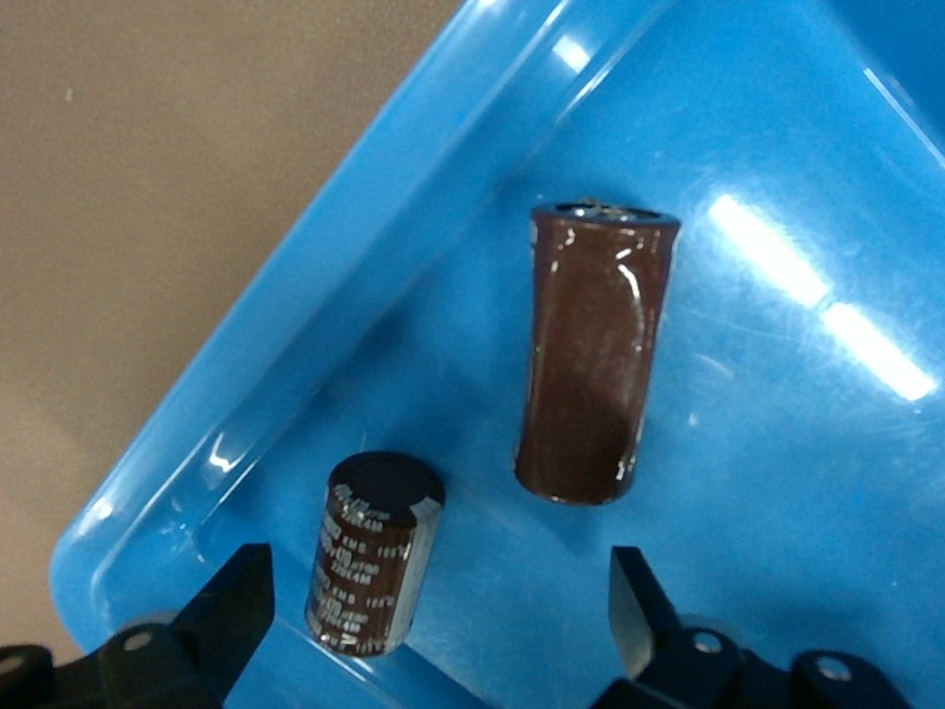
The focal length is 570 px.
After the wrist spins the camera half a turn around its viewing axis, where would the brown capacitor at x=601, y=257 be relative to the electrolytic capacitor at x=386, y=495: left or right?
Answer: left
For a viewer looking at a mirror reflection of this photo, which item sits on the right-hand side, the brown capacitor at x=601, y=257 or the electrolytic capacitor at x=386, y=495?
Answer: the electrolytic capacitor
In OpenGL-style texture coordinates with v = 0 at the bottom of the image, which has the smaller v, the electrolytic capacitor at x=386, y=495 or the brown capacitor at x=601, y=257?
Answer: the electrolytic capacitor
